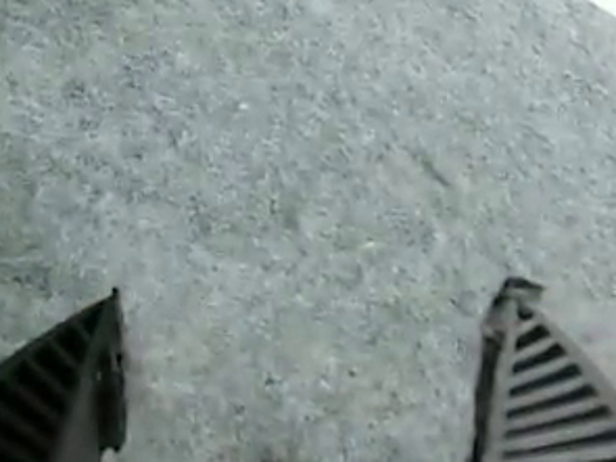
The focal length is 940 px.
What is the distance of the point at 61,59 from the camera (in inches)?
9.58

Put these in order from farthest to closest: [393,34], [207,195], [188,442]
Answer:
[393,34]
[207,195]
[188,442]

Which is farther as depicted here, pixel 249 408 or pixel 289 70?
pixel 289 70

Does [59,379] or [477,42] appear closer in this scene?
[59,379]

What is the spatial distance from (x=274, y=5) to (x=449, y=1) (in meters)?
0.098

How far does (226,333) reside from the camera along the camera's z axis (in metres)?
0.227

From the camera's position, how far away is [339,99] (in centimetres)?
30.4

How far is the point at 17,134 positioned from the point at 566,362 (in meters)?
0.153

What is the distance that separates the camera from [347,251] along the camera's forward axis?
26.7cm

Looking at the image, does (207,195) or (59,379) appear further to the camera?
(207,195)

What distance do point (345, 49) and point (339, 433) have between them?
0.142m

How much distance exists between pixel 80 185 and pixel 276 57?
0.096 m

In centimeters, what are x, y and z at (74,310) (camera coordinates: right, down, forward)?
(-5.2, 1.8, 20.5)

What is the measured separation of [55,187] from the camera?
0.722 ft

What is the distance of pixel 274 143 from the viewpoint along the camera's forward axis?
0.275m

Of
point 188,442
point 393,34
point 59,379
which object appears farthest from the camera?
point 393,34

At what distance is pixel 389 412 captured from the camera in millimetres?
244

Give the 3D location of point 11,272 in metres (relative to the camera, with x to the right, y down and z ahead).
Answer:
(-0.065, 0.009, 0.201)

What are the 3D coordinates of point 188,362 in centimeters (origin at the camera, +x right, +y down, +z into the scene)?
(-2.7, 3.0, 21.6)

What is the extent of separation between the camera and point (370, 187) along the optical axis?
0.289m

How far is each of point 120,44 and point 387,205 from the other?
0.305 ft

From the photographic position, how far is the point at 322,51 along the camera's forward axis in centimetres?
31.3

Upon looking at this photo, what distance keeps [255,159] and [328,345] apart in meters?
0.057
